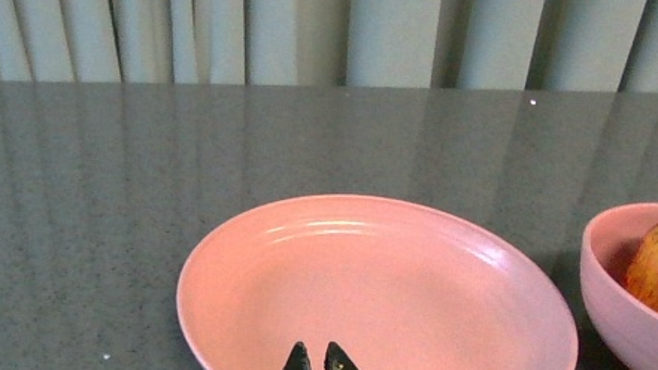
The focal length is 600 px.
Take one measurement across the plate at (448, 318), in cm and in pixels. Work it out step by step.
True size ≈ 18.7 cm
Edges: (180, 273), (573, 365)
Size in the image = √((573 − 180)² + (365 − 273)²) = 404 px
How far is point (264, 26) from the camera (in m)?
0.627
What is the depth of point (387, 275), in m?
0.351
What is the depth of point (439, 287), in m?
0.341
